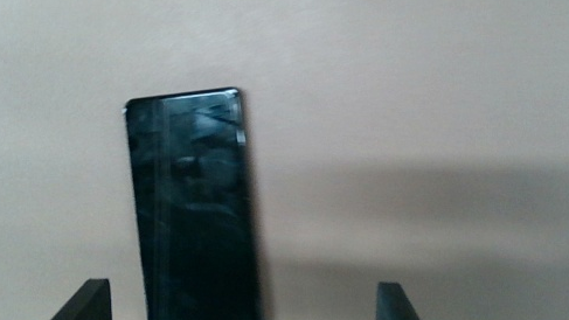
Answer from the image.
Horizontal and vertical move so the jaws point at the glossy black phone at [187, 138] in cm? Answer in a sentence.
Lining up the fingers on the glossy black phone at [187, 138] means moving them 4.2 cm to the left and 4.1 cm up.

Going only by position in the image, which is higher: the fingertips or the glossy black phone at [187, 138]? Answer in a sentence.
The glossy black phone at [187, 138] is higher in the image.

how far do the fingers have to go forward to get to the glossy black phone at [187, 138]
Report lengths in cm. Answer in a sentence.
The forward distance from the fingertips along the gripper's axis to the glossy black phone at [187, 138] is 11.5 cm.

